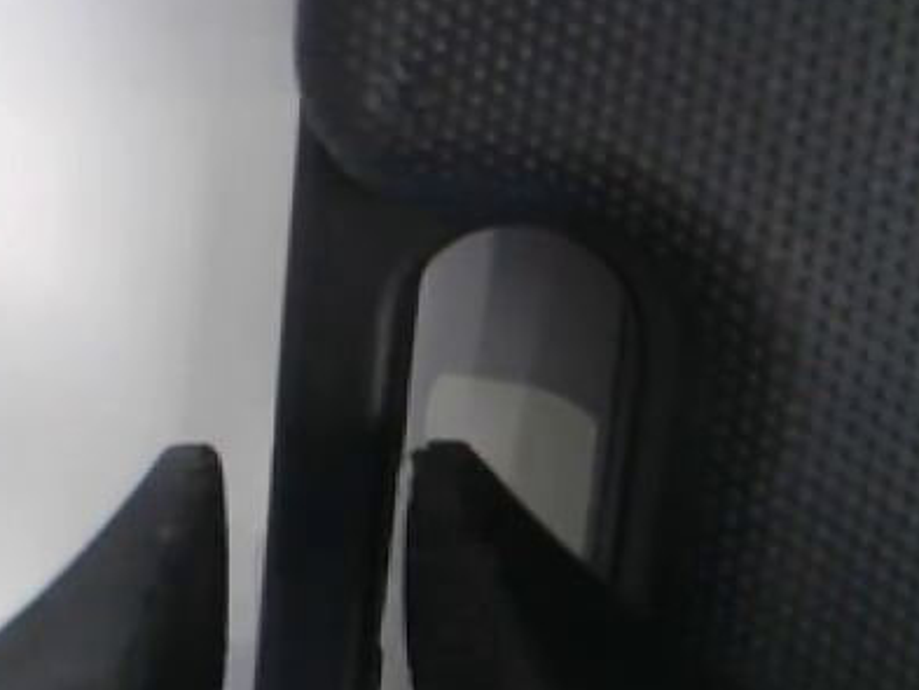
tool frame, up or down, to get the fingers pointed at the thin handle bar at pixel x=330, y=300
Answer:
up
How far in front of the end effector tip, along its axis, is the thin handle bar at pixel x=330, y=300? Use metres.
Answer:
0.011 m
